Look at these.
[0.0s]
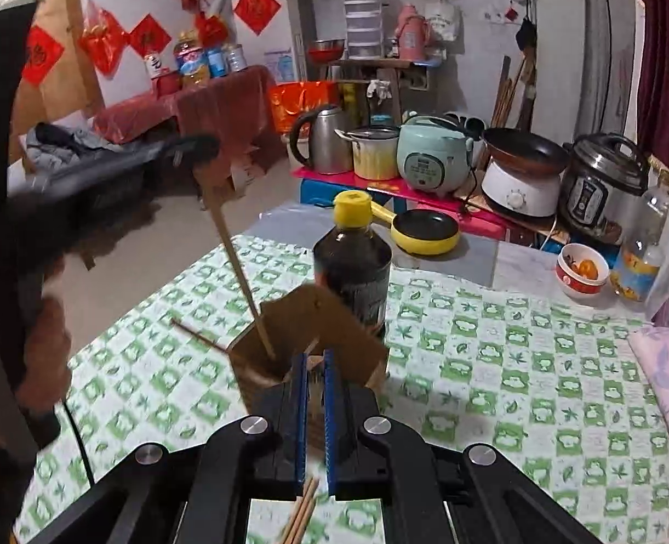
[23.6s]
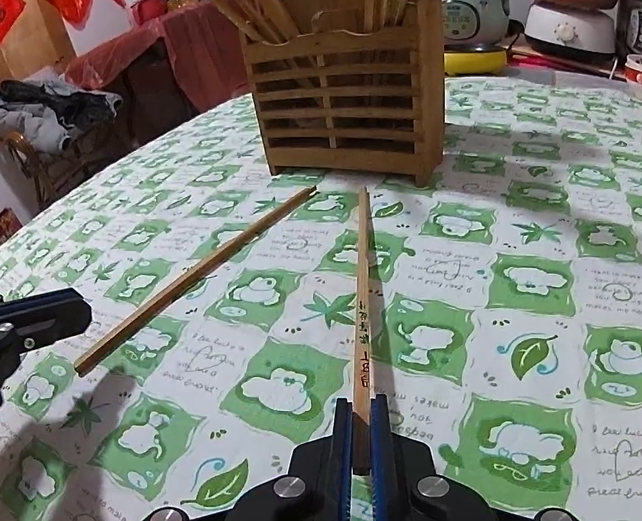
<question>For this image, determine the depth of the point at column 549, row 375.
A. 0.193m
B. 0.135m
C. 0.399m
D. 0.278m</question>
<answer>B.</answer>
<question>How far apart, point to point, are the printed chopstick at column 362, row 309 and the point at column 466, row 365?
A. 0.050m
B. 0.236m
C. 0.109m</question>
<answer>A.</answer>
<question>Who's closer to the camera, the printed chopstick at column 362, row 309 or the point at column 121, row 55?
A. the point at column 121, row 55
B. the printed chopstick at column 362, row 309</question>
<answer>B.</answer>
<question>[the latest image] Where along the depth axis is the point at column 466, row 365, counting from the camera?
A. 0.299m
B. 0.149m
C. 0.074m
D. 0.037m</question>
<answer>B.</answer>
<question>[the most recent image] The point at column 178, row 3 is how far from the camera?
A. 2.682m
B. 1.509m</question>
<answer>B.</answer>
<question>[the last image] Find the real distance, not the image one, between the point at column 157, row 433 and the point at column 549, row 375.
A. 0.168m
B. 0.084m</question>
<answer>A.</answer>
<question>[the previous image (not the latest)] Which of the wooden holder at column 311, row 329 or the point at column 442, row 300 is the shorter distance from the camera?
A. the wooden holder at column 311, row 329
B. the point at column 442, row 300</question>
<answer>A.</answer>
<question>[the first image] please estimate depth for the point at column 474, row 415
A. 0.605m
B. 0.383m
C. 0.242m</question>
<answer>B.</answer>
